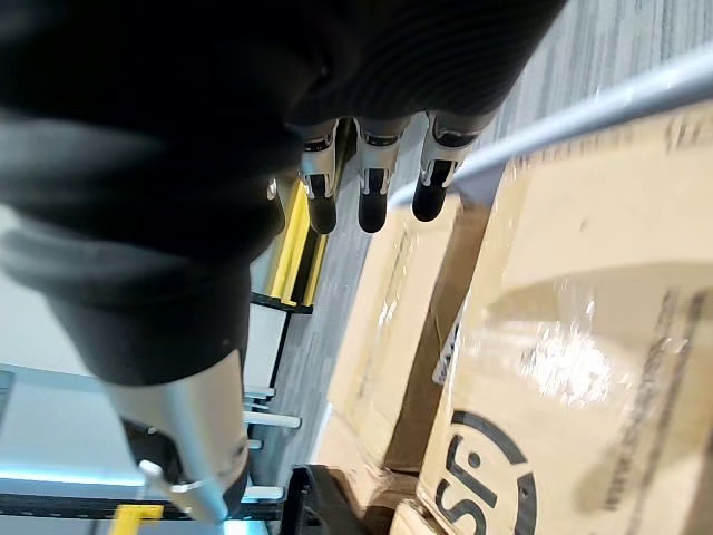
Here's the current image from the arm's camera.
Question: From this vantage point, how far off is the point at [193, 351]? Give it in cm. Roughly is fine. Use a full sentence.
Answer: In camera coordinates, the point at [193, 351] has a depth of 7 centimeters.

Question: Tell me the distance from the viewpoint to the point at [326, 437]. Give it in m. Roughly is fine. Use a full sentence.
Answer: The z-distance from the camera to the point at [326, 437] is 0.44 meters.

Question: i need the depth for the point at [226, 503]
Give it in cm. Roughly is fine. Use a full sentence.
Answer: Looking through the camera, the point at [226, 503] is about 15 centimeters away.

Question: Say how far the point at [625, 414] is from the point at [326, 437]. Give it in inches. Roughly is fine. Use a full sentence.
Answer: The vector from the point at [625, 414] to the point at [326, 437] has a length of 14 inches.

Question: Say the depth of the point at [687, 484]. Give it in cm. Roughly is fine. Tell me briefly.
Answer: The point at [687, 484] is at a depth of 12 centimeters.

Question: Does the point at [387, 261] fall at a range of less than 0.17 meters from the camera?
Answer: No

